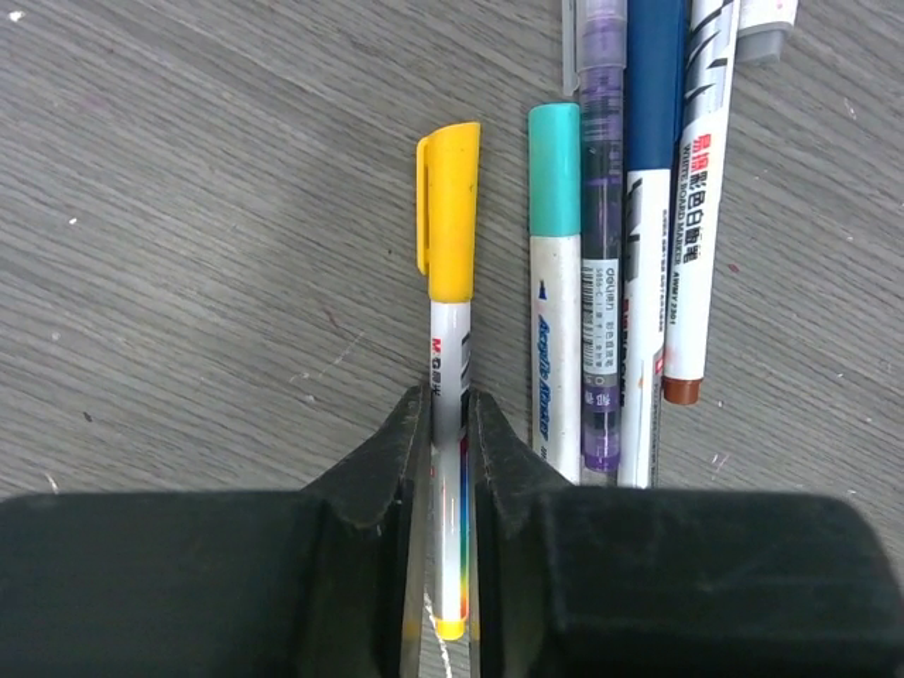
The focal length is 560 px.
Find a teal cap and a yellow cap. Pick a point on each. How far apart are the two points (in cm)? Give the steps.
Teal cap: pixel (554, 123), depth ~ 12.7 cm
Yellow cap: pixel (449, 151), depth ~ 12.5 cm
Gap in the image plane ~ 2.5 cm
Depth gap = 12.7 - 12.5 = 0.2 cm
Total distance = sqrt(gap in the image plane**2 + depth gap**2) = sqrt(2.5**2 + 0.2**2) = 2.5 cm
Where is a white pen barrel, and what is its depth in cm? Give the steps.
Position in the image: (554, 254)
Edge pixels: (532, 359), (579, 359)
Size in pixels = 579 - 532 = 47 px
True size ~ 1.2 cm
Distance from the camera = focal length * true size / size in pixels = 560 * 1.2 / 47 = 14.3 cm
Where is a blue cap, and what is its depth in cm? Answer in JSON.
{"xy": [657, 27], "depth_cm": 12.2}
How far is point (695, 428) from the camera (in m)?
0.158
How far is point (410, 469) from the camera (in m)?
0.096
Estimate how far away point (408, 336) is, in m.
0.147
